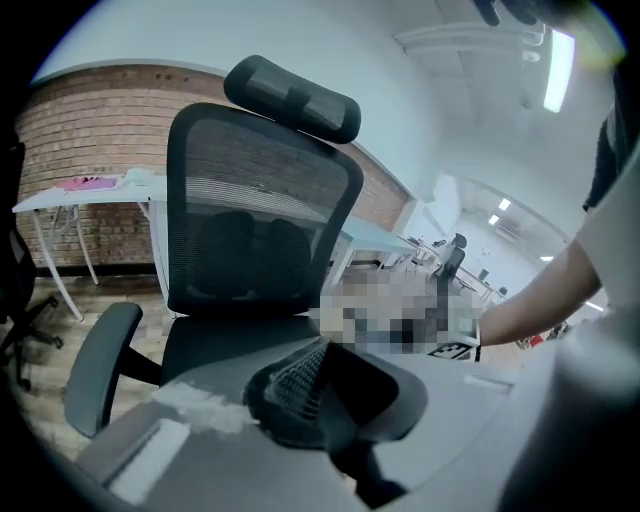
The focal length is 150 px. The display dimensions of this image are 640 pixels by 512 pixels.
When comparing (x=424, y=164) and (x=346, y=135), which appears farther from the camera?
(x=424, y=164)

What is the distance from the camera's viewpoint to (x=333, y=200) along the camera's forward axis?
0.412m

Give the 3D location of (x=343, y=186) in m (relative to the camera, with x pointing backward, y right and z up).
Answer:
(-0.411, 0.052, 0.225)

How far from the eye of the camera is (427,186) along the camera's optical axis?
6.713 feet

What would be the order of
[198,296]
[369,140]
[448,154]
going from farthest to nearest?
[448,154] → [369,140] → [198,296]

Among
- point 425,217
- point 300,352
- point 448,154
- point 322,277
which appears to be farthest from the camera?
point 425,217

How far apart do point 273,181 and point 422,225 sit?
11.361 ft

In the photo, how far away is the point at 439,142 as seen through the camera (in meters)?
1.699

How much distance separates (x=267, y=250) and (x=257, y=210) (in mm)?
101

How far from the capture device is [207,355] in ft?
0.957

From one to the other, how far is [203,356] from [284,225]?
1.313ft

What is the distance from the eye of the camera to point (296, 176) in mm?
346

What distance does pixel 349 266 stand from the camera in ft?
7.444

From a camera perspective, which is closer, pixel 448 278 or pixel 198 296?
pixel 198 296

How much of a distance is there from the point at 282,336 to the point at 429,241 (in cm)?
466.7

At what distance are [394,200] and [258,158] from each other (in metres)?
2.301

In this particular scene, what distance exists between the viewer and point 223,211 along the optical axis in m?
0.292

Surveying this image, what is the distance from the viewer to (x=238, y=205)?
0.304 meters

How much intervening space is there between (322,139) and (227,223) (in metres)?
0.335

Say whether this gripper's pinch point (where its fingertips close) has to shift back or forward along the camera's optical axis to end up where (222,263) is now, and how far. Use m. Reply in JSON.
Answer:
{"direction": "forward", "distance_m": 0.211}

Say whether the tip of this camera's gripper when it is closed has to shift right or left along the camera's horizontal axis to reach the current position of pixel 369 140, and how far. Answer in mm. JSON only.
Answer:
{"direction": "right", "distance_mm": 397}

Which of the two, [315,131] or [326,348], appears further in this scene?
[315,131]

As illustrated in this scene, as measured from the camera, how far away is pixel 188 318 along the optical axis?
13.71 inches

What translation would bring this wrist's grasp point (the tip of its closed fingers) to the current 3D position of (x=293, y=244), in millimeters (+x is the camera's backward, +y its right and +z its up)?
(-286, -94, 104)

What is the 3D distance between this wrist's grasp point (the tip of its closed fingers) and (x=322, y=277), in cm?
36.5

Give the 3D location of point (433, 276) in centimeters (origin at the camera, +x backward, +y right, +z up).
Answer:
(-204.5, 166.1, -20.3)

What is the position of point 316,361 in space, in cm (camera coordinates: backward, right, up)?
(-8.7, -0.6, -6.3)
